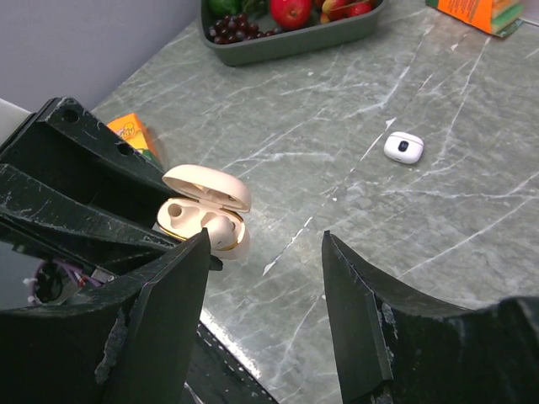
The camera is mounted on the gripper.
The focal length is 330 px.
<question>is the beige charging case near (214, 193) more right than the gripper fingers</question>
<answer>no</answer>
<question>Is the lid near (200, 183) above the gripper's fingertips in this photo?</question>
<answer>yes</answer>
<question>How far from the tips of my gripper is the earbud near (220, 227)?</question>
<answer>35 mm</answer>
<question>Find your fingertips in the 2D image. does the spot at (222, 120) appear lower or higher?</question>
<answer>higher</answer>
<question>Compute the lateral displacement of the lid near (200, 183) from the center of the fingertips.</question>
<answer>left by 34 mm</answer>
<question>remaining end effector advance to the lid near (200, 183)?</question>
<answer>37 mm</answer>
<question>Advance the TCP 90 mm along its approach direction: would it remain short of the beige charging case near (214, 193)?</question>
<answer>no</answer>
